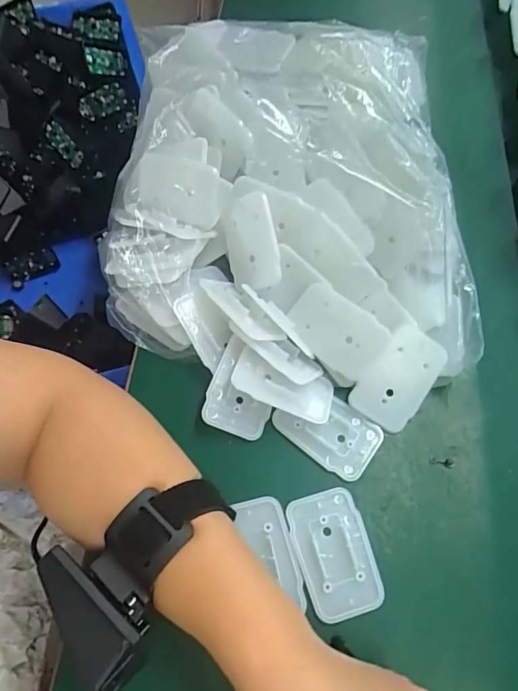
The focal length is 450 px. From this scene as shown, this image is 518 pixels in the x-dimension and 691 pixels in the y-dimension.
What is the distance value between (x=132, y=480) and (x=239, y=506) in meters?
0.08

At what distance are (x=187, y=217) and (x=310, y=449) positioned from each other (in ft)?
0.63

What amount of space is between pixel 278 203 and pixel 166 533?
0.23 m

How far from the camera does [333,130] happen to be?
1.083 feet

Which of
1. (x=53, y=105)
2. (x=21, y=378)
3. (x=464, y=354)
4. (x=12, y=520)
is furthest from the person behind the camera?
(x=53, y=105)

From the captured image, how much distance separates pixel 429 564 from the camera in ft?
0.90

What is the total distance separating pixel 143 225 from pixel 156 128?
7.5 centimetres

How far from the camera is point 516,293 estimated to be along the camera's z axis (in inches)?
14.41

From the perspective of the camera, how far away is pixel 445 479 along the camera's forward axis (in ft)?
0.97

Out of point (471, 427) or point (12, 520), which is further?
point (12, 520)

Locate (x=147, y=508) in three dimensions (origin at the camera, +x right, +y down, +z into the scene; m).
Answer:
(-0.055, 0.081, 0.225)

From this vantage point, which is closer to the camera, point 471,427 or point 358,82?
point 471,427

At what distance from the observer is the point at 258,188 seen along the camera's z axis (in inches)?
12.72

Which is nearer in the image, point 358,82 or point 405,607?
point 405,607

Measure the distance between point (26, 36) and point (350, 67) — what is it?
0.47m

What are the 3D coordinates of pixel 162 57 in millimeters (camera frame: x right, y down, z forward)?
(-83, -248, 388)

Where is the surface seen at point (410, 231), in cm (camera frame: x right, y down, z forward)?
(10.4, -7.8, 31.1)

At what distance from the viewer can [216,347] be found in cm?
31.5

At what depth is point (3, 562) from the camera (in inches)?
13.97

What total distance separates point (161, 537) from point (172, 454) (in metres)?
0.05

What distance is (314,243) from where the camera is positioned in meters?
0.32

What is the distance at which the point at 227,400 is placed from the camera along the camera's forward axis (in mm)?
305

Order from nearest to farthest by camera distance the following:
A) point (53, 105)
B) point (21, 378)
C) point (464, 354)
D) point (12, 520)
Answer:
point (21, 378), point (464, 354), point (12, 520), point (53, 105)
